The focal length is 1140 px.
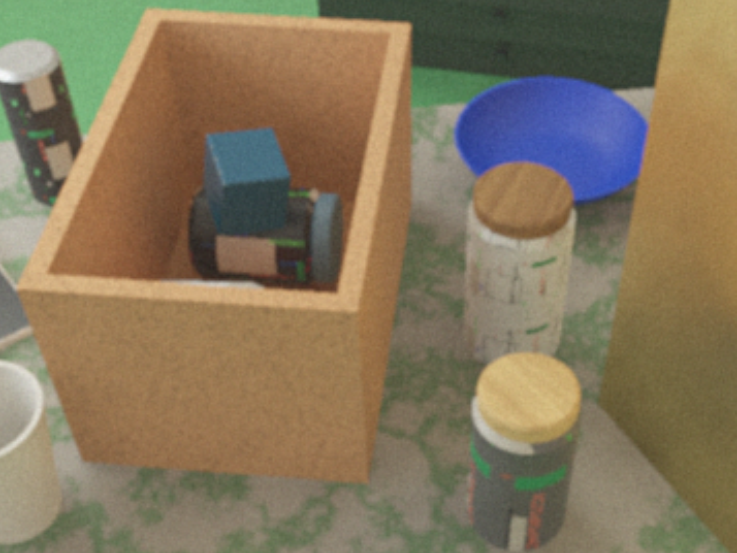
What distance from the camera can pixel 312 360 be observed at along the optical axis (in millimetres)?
689

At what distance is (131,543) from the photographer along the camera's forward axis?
74.7 centimetres

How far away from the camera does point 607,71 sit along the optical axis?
2330 mm

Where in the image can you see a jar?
(517, 261)

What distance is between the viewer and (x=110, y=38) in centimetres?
255.5

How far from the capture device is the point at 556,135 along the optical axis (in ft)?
3.397

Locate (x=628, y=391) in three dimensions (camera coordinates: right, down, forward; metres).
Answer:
(0.179, 0.079, 0.767)

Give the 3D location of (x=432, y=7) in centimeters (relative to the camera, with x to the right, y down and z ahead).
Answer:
(12.6, -51.7, 223.5)

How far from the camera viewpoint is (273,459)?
0.766 metres

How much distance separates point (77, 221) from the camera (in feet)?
2.401

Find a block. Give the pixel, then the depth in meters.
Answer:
(246, 182), 0.806 meters

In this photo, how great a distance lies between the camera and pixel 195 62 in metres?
0.902
